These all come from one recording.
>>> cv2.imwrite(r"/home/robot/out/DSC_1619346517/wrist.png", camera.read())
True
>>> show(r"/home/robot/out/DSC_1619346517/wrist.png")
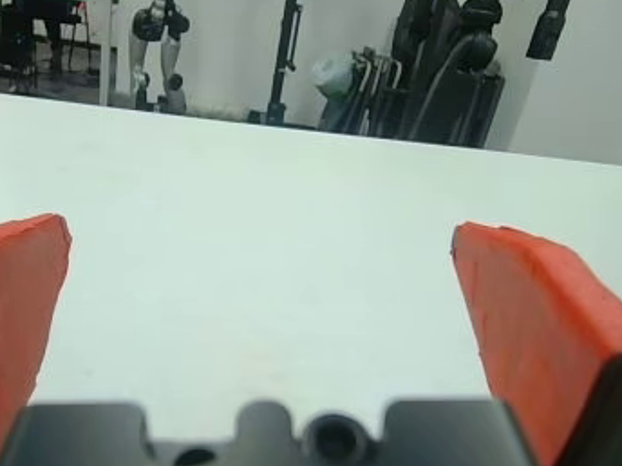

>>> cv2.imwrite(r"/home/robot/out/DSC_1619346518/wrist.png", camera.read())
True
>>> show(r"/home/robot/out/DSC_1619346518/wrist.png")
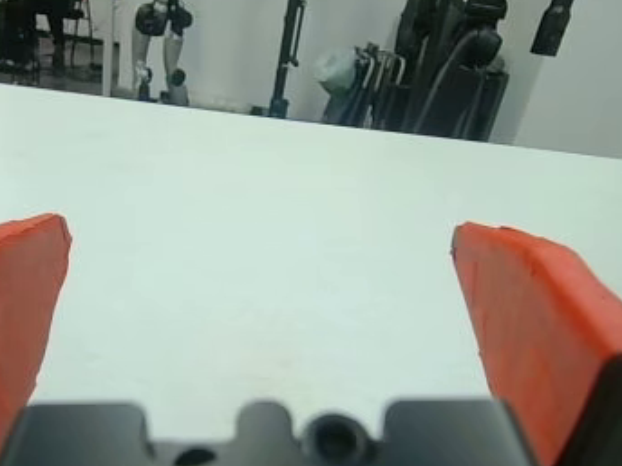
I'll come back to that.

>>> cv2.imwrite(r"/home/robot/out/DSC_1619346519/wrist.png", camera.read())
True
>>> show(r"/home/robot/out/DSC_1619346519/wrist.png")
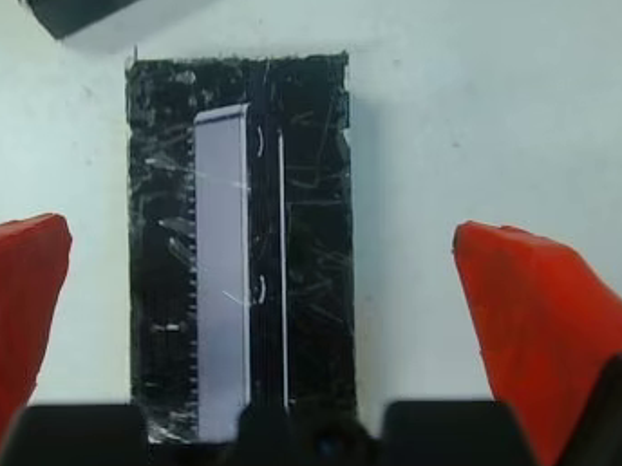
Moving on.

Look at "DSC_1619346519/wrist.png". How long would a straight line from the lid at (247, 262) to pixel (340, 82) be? 50 millimeters
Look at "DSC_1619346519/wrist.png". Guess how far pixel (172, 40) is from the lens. 162 millimeters
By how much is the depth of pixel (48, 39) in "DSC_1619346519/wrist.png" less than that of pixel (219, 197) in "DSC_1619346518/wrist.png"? 225 millimeters
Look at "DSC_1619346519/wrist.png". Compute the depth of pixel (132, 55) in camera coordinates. 161 millimeters
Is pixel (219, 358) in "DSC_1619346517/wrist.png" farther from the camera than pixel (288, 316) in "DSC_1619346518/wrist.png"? Nope
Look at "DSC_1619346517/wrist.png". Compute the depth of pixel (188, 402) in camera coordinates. 177 millimeters
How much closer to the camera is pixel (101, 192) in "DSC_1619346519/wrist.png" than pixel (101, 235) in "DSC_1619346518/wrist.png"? 130 millimeters
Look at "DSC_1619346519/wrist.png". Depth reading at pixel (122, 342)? 152 millimeters
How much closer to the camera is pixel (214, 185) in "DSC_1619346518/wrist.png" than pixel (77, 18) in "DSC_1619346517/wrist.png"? 2744 millimeters
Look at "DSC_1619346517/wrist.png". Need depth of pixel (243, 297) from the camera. 256 millimeters
